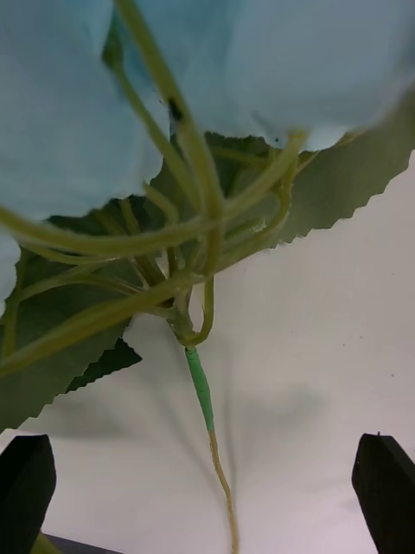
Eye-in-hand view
distance from camera to the point at (x=295, y=279)? 4.4 inches
distance from camera to the point at (x=21, y=378)? 4.3 inches
distance from camera to the point at (x=267, y=506)? 7.2 inches
distance from camera to the point at (x=219, y=421)? 5.7 inches
distance from camera to the point at (x=50, y=344)? 4.3 inches
distance from camera to the point at (x=228, y=514)? 7.2 inches
